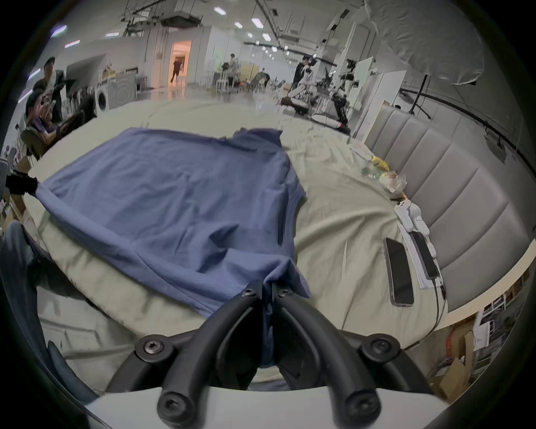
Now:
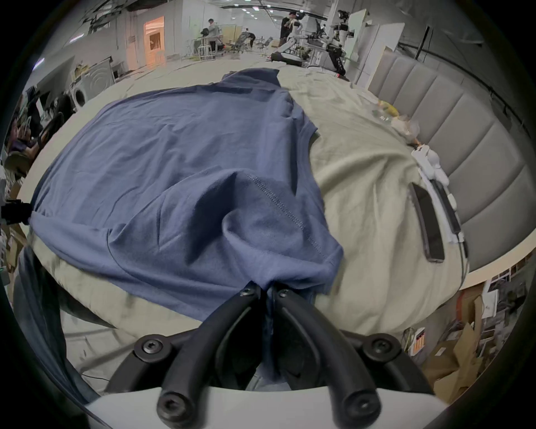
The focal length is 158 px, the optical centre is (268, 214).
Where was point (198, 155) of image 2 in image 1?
[209, 210]
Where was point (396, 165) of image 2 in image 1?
[373, 223]
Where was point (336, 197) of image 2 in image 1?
[309, 253]
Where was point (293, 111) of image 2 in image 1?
[288, 176]
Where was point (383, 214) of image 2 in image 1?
[350, 268]
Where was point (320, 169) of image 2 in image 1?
[301, 229]
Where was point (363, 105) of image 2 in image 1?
[355, 162]
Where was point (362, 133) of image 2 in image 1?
[346, 194]
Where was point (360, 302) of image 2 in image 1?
hidden
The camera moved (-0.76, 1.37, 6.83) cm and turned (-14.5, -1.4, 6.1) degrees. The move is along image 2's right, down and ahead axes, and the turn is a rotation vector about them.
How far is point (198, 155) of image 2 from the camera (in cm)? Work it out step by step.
Match in image 1: (209, 210)
Lens distortion: too large to triangulate
Estimated depth ≈ 18.3 cm
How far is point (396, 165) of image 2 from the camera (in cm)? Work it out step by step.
Match in image 1: (373, 223)
Lens distortion: too large to triangulate
Estimated depth ≈ 25.5 cm
